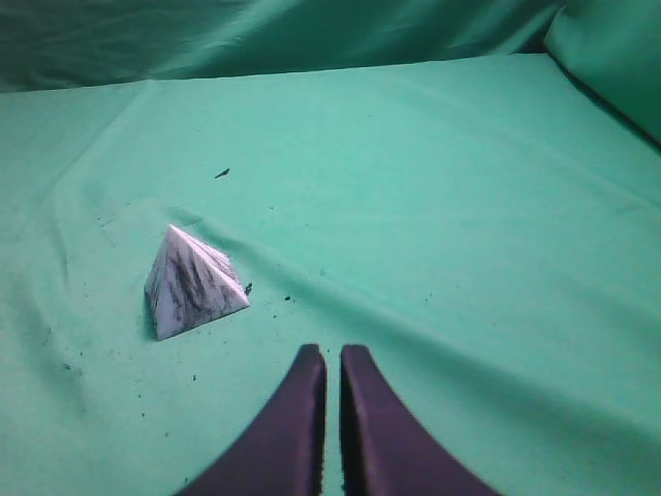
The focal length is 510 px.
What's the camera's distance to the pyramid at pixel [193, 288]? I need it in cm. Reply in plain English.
Along the camera's viewing axis, the pyramid at pixel [193, 288] is 31.6 cm out.
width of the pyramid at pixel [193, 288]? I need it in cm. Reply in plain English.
The pyramid at pixel [193, 288] measures 5.8 cm across.
